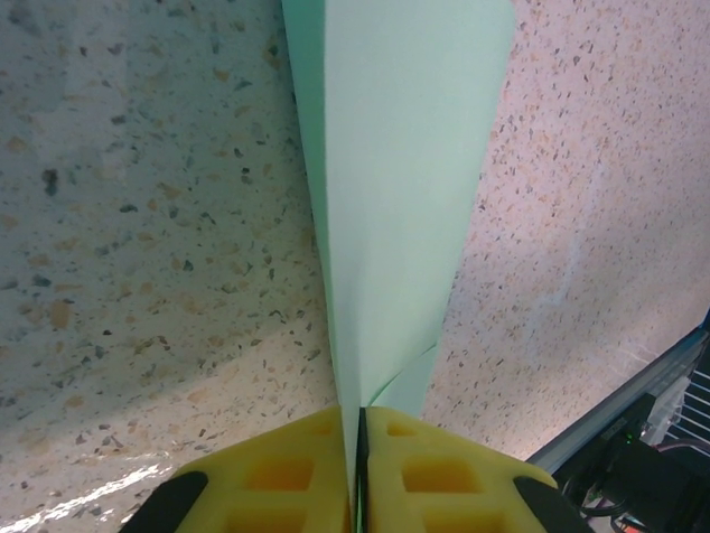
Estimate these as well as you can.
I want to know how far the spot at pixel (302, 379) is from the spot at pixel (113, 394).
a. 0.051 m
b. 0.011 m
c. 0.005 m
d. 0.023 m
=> a
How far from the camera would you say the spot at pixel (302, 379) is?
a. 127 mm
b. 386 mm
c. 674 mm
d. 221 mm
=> a
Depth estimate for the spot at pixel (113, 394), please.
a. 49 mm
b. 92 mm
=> b
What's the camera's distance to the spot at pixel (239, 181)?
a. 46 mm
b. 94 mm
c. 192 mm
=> b
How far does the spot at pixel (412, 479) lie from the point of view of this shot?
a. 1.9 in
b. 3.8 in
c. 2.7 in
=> c
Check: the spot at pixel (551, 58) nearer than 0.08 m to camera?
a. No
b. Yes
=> a
